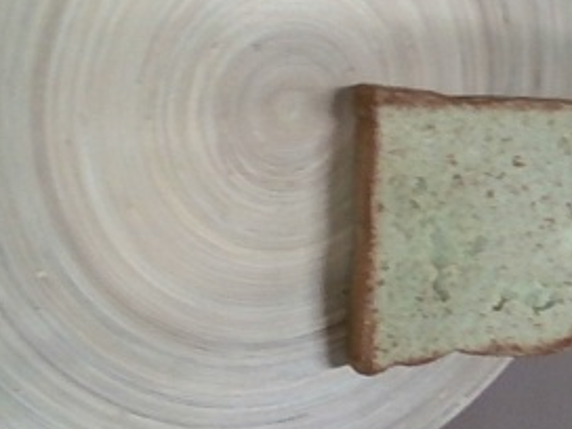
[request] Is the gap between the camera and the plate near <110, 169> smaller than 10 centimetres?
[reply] no
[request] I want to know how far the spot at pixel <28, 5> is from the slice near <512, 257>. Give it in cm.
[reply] ~20.4 centimetres
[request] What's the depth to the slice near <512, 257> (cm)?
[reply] It's about 33.2 centimetres away.
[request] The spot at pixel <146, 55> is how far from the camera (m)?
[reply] 0.279 metres from the camera.
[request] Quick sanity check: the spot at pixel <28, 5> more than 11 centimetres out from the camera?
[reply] yes
